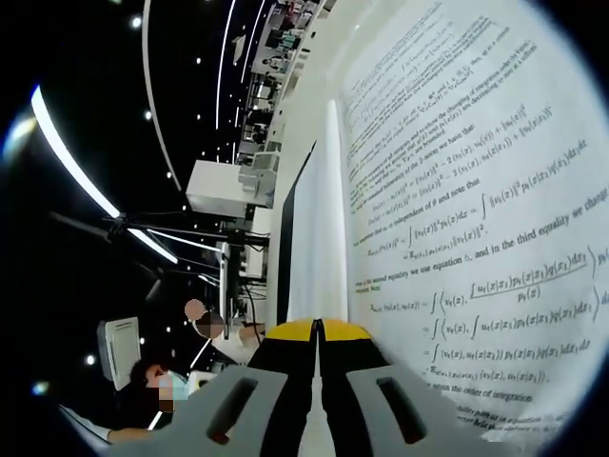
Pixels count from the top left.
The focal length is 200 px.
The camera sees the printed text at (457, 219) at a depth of 5 centimeters.
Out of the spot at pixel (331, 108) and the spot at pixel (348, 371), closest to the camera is the spot at pixel (348, 371).
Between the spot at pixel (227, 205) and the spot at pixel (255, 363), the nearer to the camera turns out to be the spot at pixel (255, 363).
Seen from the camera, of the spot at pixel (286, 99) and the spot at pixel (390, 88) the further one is the spot at pixel (286, 99).
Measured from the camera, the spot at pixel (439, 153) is 6 centimeters away.
